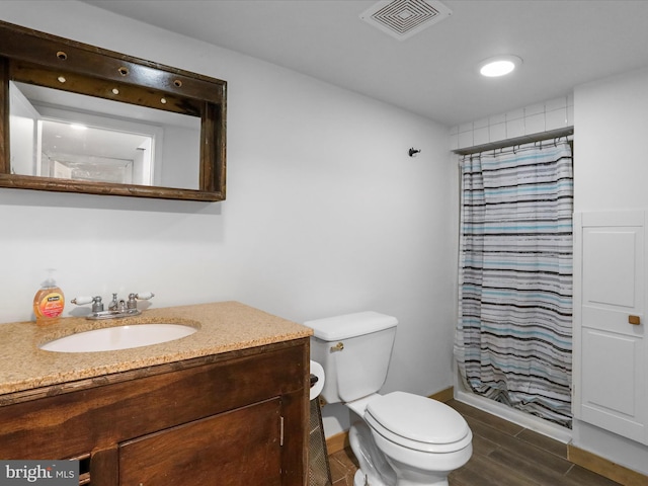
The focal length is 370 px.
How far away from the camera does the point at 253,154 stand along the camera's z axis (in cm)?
178

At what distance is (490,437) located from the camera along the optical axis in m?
2.29

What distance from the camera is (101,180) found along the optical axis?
4.40 feet

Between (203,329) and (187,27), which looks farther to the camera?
(187,27)

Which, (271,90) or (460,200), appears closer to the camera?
(271,90)

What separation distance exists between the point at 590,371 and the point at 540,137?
1443 mm

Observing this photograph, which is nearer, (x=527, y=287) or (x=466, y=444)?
(x=466, y=444)

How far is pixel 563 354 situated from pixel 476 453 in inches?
30.9

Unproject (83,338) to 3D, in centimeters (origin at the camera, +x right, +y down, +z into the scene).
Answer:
(-79, 31, 121)

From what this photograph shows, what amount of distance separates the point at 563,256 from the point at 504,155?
0.78m

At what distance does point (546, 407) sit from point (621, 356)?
2.10 ft

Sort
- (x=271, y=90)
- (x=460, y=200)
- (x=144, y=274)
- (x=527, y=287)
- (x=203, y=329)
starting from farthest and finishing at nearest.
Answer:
(x=460, y=200) → (x=527, y=287) → (x=271, y=90) → (x=144, y=274) → (x=203, y=329)

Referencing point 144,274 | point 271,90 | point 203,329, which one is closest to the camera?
point 203,329

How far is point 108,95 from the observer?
1.39 meters

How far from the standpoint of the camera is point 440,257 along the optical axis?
109 inches

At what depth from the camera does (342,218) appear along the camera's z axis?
215 centimetres

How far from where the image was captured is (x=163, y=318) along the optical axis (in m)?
1.34

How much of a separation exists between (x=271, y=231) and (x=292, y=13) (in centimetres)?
94

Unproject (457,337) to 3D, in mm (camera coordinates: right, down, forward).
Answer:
(1003, 713, 2775)

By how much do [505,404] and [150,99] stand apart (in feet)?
9.17

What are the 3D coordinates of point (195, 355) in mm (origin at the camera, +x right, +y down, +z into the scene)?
(-334, 295, 962)

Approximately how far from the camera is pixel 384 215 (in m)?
2.38

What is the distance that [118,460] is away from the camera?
877mm
